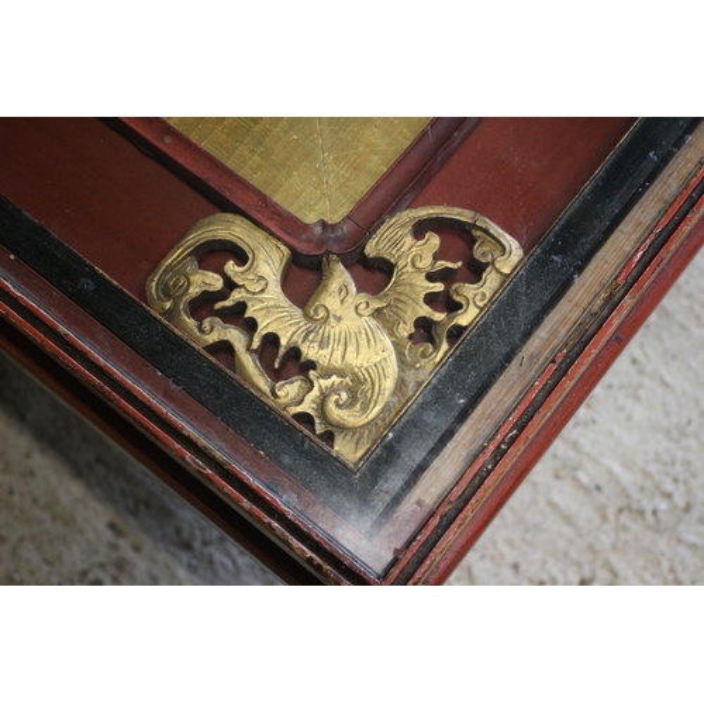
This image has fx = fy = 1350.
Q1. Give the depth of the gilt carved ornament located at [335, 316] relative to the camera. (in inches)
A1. 20.7

